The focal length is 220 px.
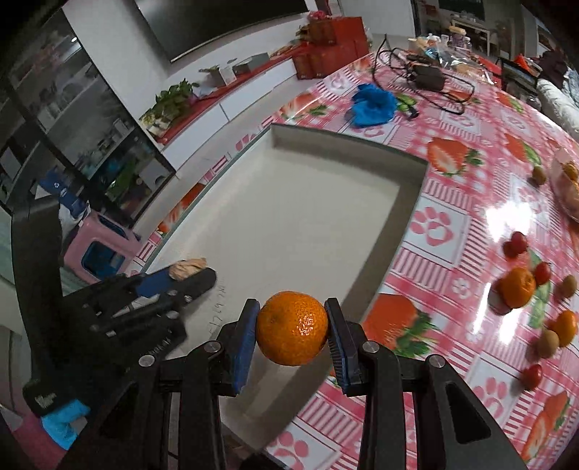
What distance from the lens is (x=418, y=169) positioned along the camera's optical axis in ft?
0.610

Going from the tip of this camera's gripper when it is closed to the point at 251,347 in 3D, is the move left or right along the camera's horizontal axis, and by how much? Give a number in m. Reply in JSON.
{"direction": "left", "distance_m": 0.019}

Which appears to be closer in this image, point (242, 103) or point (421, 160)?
point (421, 160)

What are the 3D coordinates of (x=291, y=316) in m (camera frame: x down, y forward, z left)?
(0.031, 0.096, 0.000)

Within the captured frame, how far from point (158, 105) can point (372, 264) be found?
165.5 centimetres

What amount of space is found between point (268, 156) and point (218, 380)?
0.276m

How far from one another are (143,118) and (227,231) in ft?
4.876

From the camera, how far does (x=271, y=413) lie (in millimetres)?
140

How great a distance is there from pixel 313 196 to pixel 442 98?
1.141 ft

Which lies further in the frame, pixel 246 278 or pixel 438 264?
pixel 246 278

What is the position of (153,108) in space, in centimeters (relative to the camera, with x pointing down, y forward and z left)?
(-94.7, 108.9, 94.0)

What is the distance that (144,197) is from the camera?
1.213m

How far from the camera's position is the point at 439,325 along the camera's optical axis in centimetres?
14.0

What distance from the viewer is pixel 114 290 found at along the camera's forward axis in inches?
5.24

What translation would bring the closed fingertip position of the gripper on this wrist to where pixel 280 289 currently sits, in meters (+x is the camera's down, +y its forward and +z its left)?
(0.000, 0.061, 0.011)

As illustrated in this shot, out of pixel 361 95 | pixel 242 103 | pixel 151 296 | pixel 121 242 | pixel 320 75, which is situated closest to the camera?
pixel 151 296

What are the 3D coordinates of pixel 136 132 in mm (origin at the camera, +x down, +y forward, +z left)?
(-675, 954, 918)

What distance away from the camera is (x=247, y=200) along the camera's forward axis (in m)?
0.253

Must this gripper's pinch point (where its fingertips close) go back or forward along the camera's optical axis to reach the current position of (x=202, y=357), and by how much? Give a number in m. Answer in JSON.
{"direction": "back", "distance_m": 0.062}

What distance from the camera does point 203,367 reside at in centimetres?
6.2

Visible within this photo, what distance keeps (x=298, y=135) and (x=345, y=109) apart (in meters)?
0.129

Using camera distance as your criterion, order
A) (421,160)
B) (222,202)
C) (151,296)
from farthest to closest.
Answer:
(222,202) → (421,160) → (151,296)

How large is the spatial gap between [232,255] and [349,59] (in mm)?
2553

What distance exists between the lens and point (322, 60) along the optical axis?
1.449m

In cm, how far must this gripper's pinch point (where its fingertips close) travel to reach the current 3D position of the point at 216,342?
6.1

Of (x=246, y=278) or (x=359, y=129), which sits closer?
(x=246, y=278)

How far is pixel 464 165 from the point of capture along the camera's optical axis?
0.200m
